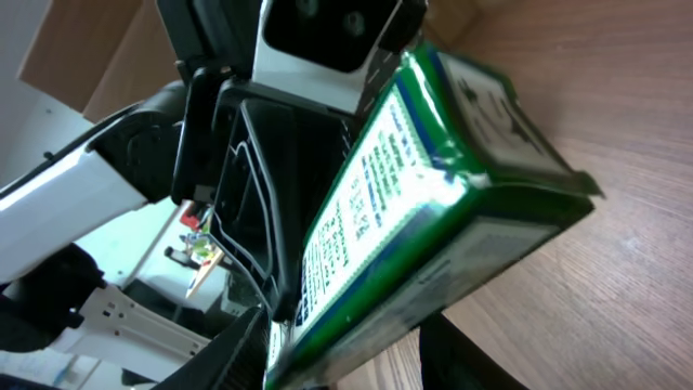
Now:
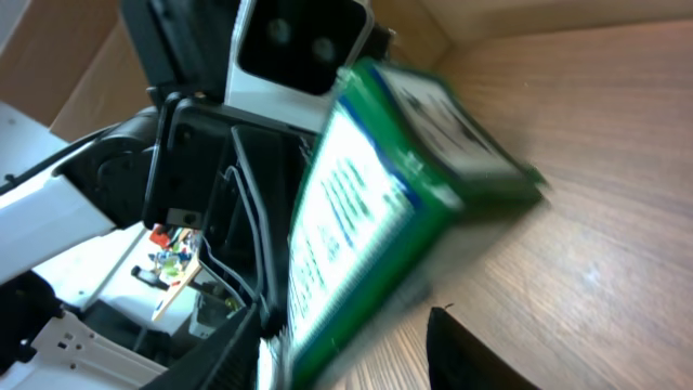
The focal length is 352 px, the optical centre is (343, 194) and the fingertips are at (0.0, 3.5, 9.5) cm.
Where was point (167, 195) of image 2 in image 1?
[194, 171]
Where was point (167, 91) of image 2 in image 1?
[194, 66]
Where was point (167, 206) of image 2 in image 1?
[194, 182]
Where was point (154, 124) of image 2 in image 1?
[181, 99]
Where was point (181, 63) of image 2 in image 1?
[209, 36]
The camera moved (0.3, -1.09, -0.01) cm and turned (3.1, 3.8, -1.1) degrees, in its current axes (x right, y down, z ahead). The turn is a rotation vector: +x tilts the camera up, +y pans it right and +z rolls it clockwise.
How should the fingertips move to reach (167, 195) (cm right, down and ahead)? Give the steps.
Same point in image 1: (194, 171)
Lens distortion: small
Without the rotation = (194, 171) rotated by (-3.1, -3.8, 1.1) degrees = (166, 187)
Shift in y = 187 - 195 = -8 px, too small to triangulate
Estimated depth ≈ 16.0 cm
Right of the camera = (x - centre x) * depth / focal length = (167 - 343) * 16.0 / 352 = -8.0 cm
Down from the camera = (y - centre y) * depth / focal length = (195 - 194) * 16.0 / 352 = 0.0 cm
Offset = (right, down, depth) - fingertips = (-8.0, 0.0, 16.0) - (0.0, 3.5, 9.5) = (-8.0, -3.5, 6.5) cm
Would the fingertips close on that exact spot? no
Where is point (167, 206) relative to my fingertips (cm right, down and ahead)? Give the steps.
Same point in image 1: (194, 182)
Lens distortion: small
Without the rotation = (194, 182) rotated by (-3.1, -3.8, 1.1) degrees = (166, 198)
Shift in y = 198 - 206 = -8 px, too small to triangulate
Estimated depth ≈ 16.3 cm
Right of the camera = (x - centre x) * depth / focal length = (167 - 343) * 16.3 / 352 = -8.2 cm
Down from the camera = (y - centre y) * depth / focal length = (206 - 194) * 16.3 / 352 = 0.6 cm
Offset = (right, down, depth) - fingertips = (-8.2, 0.6, 16.3) - (0.0, 3.5, 9.5) = (-8.2, -2.9, 6.8) cm
Would the fingertips close on that exact spot? no
